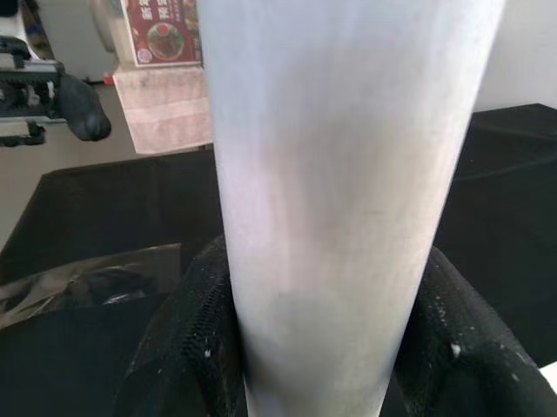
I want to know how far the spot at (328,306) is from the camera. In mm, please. 56 millimetres
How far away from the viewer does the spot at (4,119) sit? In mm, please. 211 millimetres
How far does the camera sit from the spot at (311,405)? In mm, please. 68 millimetres
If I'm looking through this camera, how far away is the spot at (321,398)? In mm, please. 67 millimetres
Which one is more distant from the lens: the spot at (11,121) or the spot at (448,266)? the spot at (11,121)
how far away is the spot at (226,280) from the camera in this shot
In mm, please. 69 millimetres
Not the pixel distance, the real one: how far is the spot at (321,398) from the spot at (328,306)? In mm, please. 23 millimetres
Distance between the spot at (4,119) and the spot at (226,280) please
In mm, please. 221 millimetres
